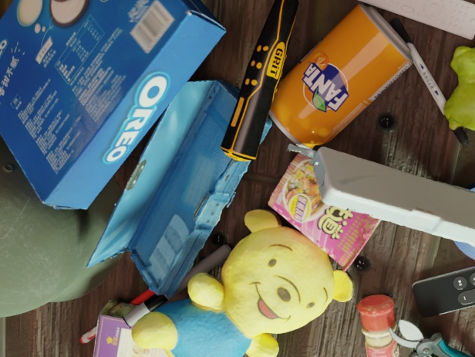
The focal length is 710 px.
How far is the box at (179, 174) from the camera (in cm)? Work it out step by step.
Edges: (236, 88), (142, 278)
Real span ≈ 22.0 cm
Apparent span = √((236 − 142)² + (278 − 88)²) = 212 px
Distance = focal length × real span / apparent span = 710 × 22.0 / 212 = 73.7 cm
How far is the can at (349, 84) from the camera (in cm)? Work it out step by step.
Edges: (391, 26), (284, 135)
Real span ≈ 15.2 cm
Apparent span = √((391 − 284)² + (135 − 26)²) = 153 px
Distance = focal length × real span / apparent span = 710 × 15.2 / 153 = 70.5 cm
